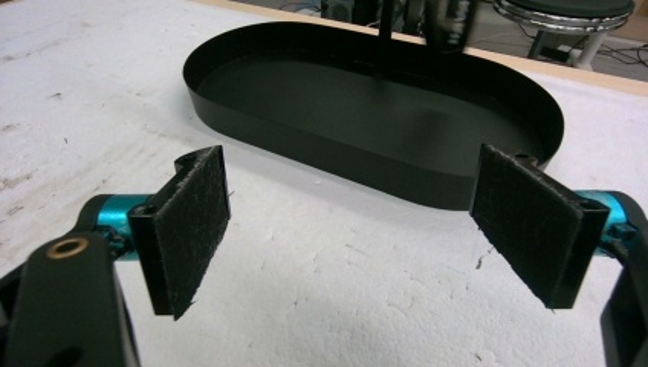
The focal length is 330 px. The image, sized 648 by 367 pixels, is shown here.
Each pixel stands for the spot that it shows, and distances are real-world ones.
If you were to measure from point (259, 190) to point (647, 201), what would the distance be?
248 mm

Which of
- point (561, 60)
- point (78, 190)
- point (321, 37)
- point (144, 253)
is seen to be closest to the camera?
point (144, 253)

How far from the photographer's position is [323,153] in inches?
8.60

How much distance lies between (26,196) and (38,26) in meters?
0.336

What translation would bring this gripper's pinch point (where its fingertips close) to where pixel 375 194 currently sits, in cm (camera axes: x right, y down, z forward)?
(2.4, 0.1, 10.2)

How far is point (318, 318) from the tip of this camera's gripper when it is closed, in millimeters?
74

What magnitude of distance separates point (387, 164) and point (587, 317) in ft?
0.404

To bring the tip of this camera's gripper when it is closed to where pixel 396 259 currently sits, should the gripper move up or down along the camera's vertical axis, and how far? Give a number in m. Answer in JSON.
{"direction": "down", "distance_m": 0.035}

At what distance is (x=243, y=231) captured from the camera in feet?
0.631

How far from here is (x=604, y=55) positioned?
1.770 meters

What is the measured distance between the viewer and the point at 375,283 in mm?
171

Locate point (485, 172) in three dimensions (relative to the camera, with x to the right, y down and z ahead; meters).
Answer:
(0.050, -0.003, 0.103)

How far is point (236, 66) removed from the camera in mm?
332

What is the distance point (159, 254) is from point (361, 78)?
0.278 metres

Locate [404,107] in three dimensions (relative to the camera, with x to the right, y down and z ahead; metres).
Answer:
(0.068, -0.064, 0.281)

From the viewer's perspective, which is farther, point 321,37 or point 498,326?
point 321,37

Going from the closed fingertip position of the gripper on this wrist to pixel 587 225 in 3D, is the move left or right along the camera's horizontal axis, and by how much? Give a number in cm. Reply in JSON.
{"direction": "right", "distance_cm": 4.7}

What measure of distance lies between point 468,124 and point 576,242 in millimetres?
212

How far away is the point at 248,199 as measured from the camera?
209mm

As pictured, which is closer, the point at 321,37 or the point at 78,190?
the point at 78,190

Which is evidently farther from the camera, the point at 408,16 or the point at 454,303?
the point at 408,16

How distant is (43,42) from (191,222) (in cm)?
45.5

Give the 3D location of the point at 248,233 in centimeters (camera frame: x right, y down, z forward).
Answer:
(-4.3, 2.9, 19.1)

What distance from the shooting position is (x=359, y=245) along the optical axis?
187 millimetres

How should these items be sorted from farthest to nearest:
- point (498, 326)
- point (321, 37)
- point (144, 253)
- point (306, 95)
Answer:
point (321, 37) → point (306, 95) → point (498, 326) → point (144, 253)

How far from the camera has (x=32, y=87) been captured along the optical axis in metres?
0.311

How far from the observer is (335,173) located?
0.738 ft
